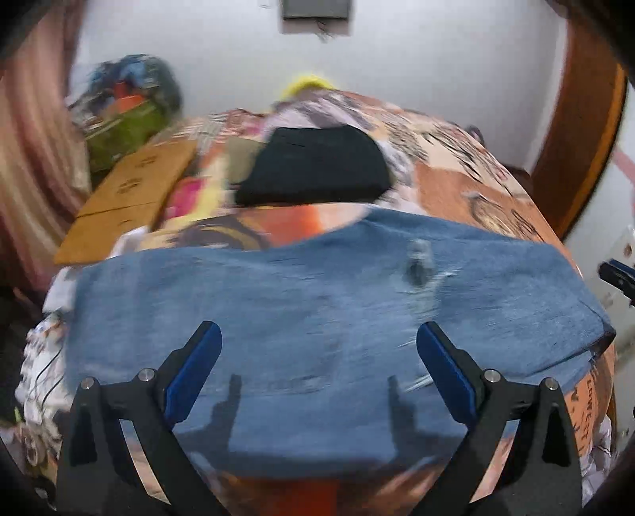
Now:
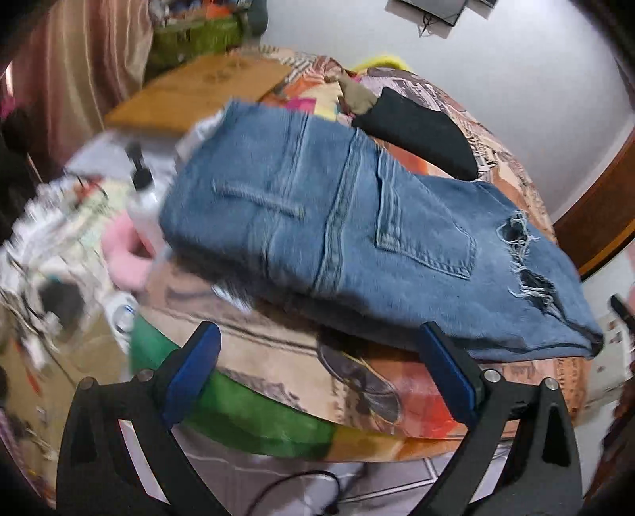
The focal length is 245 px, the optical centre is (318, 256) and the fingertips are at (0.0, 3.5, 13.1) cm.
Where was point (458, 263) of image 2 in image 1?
[303, 371]
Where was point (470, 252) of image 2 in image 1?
[327, 347]
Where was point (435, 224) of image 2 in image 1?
[275, 328]
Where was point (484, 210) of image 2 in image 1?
[372, 257]
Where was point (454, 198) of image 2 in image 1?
[328, 259]
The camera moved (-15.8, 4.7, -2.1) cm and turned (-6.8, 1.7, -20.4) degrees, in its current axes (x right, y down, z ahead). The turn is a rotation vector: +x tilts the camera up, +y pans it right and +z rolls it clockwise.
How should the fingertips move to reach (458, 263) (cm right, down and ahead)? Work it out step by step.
In image 1: (303, 371)
Lens distortion: too large to triangulate
Depth ≈ 18.7 cm
Right of the camera ≈ 12.1 cm
Down from the camera ≈ 0.6 cm
From the fingertips = (right, down, depth) - fingertips = (12.1, 0.6, 18.7) - (0.0, 3.5, 13.1) = (12.1, -2.9, 5.6) cm
Between the fingers? no
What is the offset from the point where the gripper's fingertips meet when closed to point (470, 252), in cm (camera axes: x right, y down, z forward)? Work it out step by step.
In image 1: (327, 347)
Lens distortion: too large to triangulate
Depth ≈ 20.0 cm
Right of the camera ≈ 14.5 cm
Down from the camera ≈ -0.3 cm
From the fingertips = (right, down, depth) - fingertips = (14.5, -0.3, 20.0) - (0.0, 3.5, 13.1) = (14.5, -3.8, 6.9) cm
Between the fingers? no
